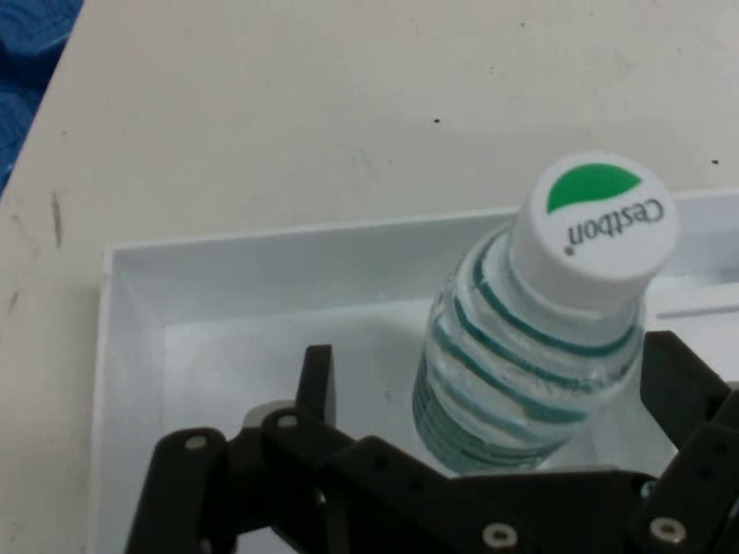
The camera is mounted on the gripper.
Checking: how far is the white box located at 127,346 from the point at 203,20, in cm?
23.9 centimetres
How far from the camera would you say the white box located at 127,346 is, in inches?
10.7 inches
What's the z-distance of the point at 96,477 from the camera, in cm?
22.9 centimetres
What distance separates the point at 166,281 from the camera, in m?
0.288 metres
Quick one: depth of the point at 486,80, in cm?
40.6 centimetres
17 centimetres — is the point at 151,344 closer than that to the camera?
No
